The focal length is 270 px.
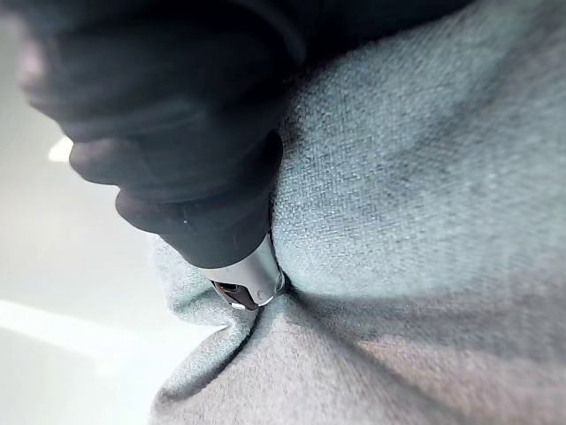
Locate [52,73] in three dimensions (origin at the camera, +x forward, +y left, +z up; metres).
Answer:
(0.044, 0.037, 0.025)

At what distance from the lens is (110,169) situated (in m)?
0.06

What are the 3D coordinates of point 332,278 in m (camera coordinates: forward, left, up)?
(0.076, -0.016, -0.016)

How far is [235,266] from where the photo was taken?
0.08 metres

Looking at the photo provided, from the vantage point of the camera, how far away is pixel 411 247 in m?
0.07

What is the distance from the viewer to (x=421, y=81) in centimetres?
6.1

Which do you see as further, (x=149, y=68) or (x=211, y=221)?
(x=211, y=221)

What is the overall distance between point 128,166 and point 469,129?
0.261ft

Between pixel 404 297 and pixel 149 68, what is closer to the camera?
pixel 149 68

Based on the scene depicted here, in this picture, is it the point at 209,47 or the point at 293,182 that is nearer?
the point at 209,47

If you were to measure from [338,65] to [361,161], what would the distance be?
0.02 m

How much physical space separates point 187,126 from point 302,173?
0.03 metres

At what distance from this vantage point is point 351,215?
0.07m

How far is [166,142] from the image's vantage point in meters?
0.06

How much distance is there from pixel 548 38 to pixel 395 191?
0.04 metres

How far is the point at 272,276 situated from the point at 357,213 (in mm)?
36

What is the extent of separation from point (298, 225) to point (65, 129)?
2.26 inches

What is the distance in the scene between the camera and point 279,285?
0.317ft

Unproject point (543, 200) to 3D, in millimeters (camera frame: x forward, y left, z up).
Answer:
(56, -57, 5)

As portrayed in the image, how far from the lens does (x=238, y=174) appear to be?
68 millimetres

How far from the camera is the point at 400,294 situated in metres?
0.08
